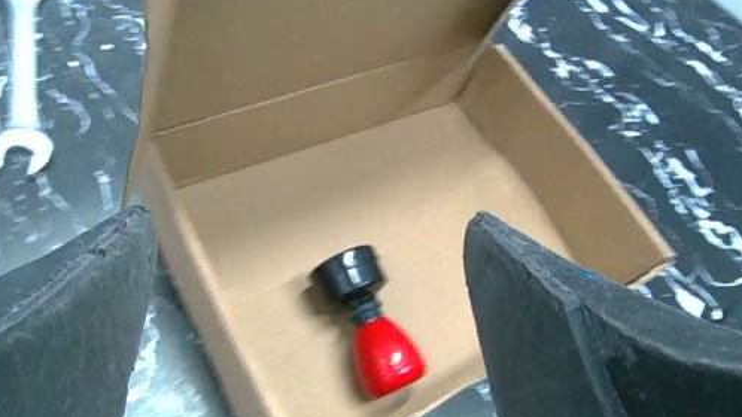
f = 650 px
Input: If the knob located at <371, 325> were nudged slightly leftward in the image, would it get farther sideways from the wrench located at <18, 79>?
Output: no
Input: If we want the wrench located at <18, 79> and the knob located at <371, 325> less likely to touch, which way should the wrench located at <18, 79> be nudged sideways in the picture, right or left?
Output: left
